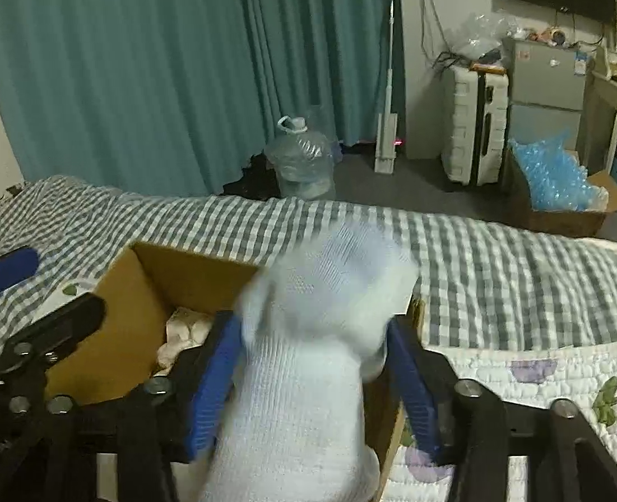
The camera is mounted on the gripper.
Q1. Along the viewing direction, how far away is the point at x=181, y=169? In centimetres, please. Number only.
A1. 143.2

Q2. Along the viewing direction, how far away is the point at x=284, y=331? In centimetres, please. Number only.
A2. 11.1

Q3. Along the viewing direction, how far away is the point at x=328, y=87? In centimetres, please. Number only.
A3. 189.1

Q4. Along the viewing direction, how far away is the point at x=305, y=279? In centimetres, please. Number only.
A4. 12.0

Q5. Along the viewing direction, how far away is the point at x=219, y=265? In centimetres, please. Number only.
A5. 22.5

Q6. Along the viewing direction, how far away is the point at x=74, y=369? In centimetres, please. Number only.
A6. 19.6

